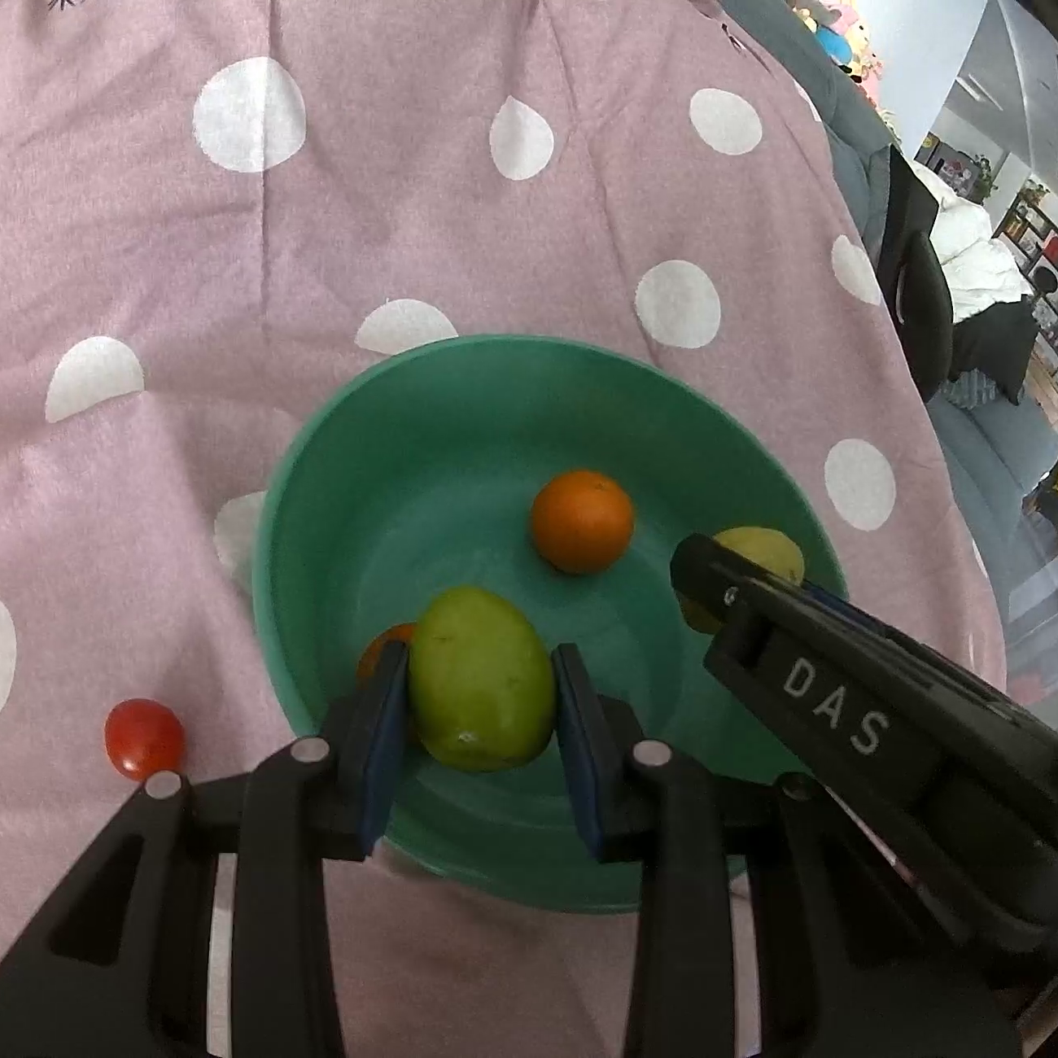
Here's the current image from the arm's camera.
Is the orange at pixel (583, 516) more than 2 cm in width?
yes
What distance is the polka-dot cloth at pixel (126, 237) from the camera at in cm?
About 17.9 cm.
